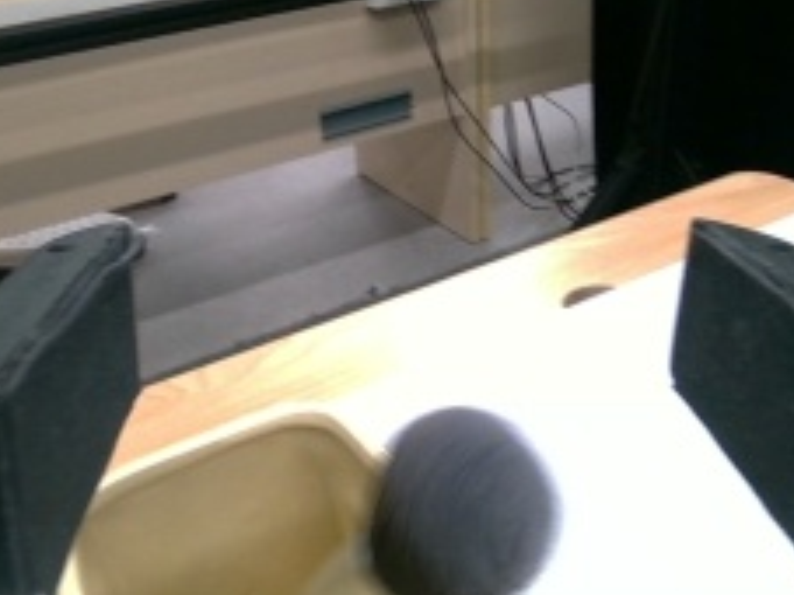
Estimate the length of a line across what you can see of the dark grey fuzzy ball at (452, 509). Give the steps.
Physical size ≈ 3.3 cm
Endpoints: (376, 509), (557, 509)
Apparent size = 557 − 376 = 181 px
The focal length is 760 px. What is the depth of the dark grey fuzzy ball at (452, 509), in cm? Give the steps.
Distance = focal length × physical size ÷ apparent size = 760 × 3.3 ÷ 181 = 13.9 cm
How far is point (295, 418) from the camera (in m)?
0.21
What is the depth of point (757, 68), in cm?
139.8
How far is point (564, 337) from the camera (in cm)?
40.9
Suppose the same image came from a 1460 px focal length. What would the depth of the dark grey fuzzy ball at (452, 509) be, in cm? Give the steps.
Distance = focal length × physical size ÷ apparent size = 1460 × 3.3 ÷ 181 = 26.6 cm
